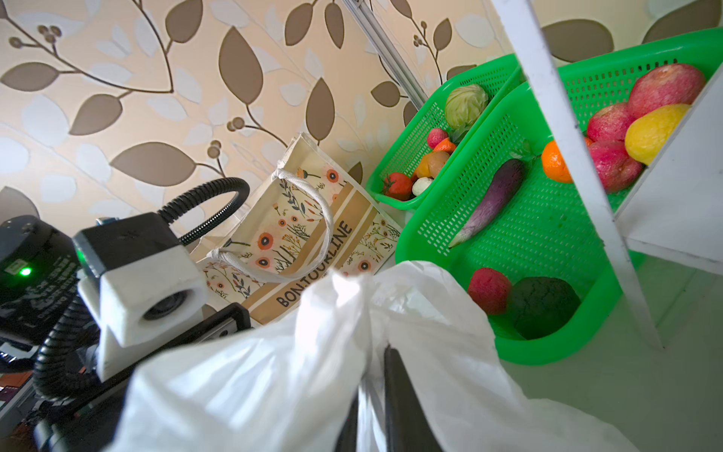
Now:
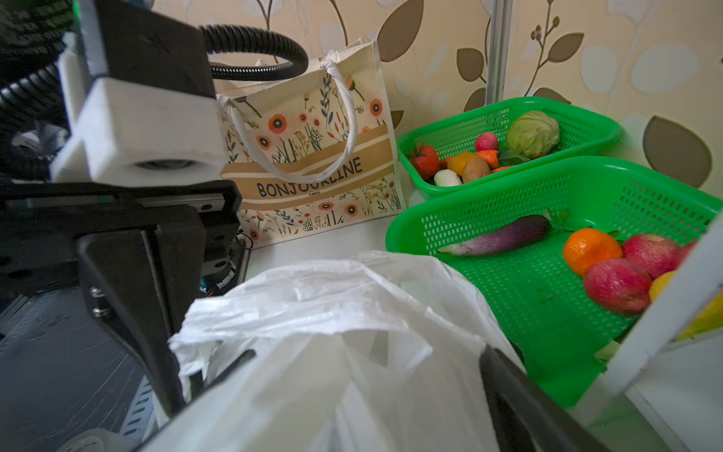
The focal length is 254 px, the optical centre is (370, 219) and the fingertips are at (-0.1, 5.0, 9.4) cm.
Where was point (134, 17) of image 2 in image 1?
[110, 229]
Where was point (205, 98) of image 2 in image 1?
[173, 247]
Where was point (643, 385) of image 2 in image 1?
[633, 232]
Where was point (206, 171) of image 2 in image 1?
[199, 297]
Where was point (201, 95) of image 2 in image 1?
[170, 247]
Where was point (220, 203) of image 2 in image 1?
[233, 325]
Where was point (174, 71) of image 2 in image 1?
[146, 244]
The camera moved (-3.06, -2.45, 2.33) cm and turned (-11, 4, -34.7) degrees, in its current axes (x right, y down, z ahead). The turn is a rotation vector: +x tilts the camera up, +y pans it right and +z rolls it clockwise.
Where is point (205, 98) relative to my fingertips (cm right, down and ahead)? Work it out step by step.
In image 1: (173, 247)
Lens distortion: small
Corrected for the turn = (173, 247) rotated by (11, -4, 34.7) degrees = (171, 66)
Disparity in x = 171 − 205 = -34 px
Pixels from centre = 171 − 370 = -199 px
Depth = (focal length × move right − pixels from centre × move ahead) ÷ disparity = (254 × (-3.06) − (-199) × 2.33) ÷ (-34) = (-777.24 − (-463.67)) ÷ (-34) = -313.57 ÷ (-34) = 9.2 cm
Right of the camera ≈ -6.0 cm
Down from the camera ≈ -4.1 cm
From the fingertips = (right, down, depth) − fingertips = (-6.0, -4.1, 9.2) − (-0.1, 5.0, 9.4) = (-5.9, -9.1, -0.2) cm
Would closing now pinch that exact spot? no
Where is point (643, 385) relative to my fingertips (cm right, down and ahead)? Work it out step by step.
In image 1: (633, 232)
Lens distortion: small
Corrected for the turn = (633, 232) rotated by (11, -4, 34.7) degrees = (555, 315)
Disparity in x = 555 − 643 = -88 px
Pixels from centre = 555 − 370 = 185 px
Depth = (focal length × move right − pixels from centre × move ahead) ÷ disparity = (254 × (-3.06) − 185 × 2.33) ÷ (-88) = (-777.24 − 431.05) ÷ (-88) = -1208.29 ÷ (-88) = 13.7 cm
Right of the camera ≈ 14.8 cm
Down from the camera ≈ 8.4 cm
From the fingertips = (right, down, depth) − fingertips = (14.8, 8.4, 13.7) − (-0.1, 5.0, 9.4) = (14.9, 3.4, 4.3) cm
Would closing now pinch that exact spot? no
